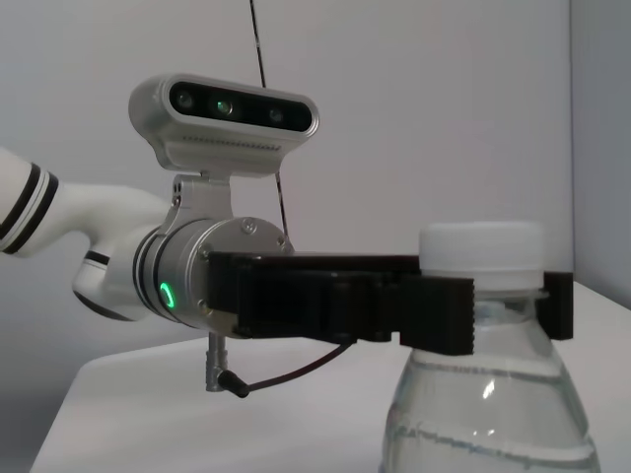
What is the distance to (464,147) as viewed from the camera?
2.358ft

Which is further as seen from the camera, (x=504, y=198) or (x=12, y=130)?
(x=504, y=198)

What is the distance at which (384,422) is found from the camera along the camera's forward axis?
0.501 m

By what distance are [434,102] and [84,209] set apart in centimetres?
45.6

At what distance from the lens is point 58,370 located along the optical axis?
2.293 ft

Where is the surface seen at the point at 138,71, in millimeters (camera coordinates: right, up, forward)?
(-193, 175, 631)

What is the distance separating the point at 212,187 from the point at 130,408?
1.138 feet

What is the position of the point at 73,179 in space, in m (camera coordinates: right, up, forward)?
(-0.267, 0.063, 0.647)

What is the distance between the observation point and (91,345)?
0.701 metres

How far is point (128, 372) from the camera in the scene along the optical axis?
642 mm

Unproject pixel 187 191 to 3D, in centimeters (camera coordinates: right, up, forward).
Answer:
(-6.7, 2.3, 29.8)

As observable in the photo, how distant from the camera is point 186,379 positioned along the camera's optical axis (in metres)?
0.613

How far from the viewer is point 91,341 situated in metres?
0.700

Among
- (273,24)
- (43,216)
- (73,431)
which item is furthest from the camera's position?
(273,24)

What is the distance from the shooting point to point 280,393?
56.5 centimetres

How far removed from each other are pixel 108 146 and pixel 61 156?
0.161 feet

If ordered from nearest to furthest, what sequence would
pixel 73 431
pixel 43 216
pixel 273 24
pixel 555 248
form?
pixel 43 216
pixel 73 431
pixel 273 24
pixel 555 248

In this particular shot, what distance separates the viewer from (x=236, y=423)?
524mm

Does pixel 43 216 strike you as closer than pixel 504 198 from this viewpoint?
Yes

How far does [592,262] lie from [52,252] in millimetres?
632

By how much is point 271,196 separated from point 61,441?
32.8cm

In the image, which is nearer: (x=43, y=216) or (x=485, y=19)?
(x=43, y=216)

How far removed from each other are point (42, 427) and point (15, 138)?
1.103 ft
